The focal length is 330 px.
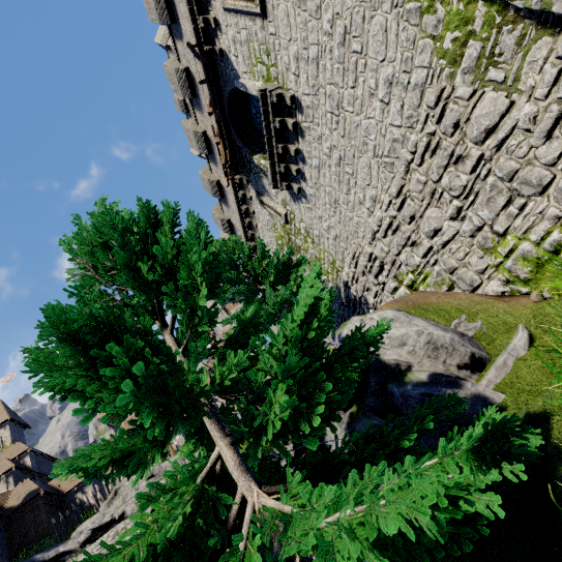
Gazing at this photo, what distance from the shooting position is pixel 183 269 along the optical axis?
361 cm

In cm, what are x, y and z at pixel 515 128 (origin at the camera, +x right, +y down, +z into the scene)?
(440, -287, 634)

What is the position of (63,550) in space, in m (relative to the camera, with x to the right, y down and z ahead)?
(-14.30, 17.62, 21.52)

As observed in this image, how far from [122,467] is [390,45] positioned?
9463mm

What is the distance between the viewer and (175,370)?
2.73 meters

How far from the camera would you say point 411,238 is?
9.60m

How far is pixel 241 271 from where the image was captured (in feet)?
47.3

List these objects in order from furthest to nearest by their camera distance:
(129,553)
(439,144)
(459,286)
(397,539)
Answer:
(459,286), (439,144), (129,553), (397,539)

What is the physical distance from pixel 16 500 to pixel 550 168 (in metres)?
42.5

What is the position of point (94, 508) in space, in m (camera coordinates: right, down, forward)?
(-14.61, 17.76, 25.67)

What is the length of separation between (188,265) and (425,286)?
804cm

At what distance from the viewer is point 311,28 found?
9083 mm

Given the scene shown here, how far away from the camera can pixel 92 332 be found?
251 cm

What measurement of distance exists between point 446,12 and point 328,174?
19.2ft

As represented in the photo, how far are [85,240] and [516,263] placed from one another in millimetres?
8069

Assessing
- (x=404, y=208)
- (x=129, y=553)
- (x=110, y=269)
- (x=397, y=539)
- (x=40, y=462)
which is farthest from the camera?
(x=40, y=462)

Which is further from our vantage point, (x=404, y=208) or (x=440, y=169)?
(x=404, y=208)

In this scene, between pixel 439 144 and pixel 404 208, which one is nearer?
pixel 439 144

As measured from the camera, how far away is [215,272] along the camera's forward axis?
3.80 m

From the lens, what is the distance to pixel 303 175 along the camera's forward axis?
13218mm

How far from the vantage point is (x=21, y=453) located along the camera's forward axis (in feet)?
121

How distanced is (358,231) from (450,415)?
9.69m

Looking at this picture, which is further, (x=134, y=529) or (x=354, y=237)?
(x=354, y=237)
